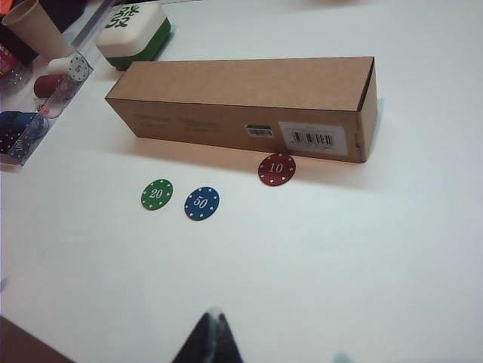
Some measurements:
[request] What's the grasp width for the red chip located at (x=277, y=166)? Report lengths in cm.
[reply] approx. 4 cm
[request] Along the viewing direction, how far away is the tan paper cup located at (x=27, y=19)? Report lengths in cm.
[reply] approx. 60 cm
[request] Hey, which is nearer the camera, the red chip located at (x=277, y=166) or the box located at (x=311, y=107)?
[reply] the box
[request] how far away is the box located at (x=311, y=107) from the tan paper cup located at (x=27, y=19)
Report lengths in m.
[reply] approx. 0.58 m
